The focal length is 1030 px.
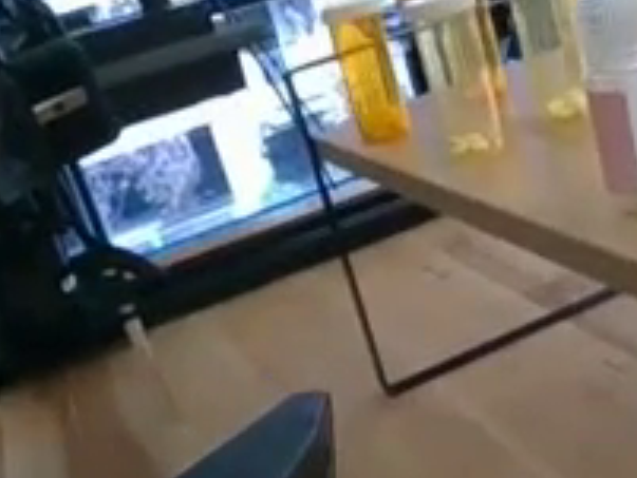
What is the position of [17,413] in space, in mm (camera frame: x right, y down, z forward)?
(-187, 110, 675)

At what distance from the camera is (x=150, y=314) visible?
2.502ft

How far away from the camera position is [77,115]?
0.595 metres

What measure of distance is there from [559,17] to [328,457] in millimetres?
316

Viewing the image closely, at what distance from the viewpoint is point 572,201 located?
0.308m

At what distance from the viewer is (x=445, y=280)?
0.678 metres

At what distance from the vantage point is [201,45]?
112.5 centimetres

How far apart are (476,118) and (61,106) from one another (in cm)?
28.5

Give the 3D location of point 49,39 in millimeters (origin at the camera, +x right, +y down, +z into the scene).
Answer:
(-150, -113, 606)

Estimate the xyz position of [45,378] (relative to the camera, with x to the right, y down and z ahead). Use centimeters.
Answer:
(-18.1, 9.5, 72.1)

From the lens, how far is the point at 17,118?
574mm

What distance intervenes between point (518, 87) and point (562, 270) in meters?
0.190

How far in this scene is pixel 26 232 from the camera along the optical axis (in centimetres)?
72.5

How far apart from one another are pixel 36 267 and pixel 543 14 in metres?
0.456

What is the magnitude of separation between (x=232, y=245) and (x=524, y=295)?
285mm

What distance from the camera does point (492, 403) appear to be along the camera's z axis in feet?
1.654

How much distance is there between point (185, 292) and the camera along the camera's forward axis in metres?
0.767
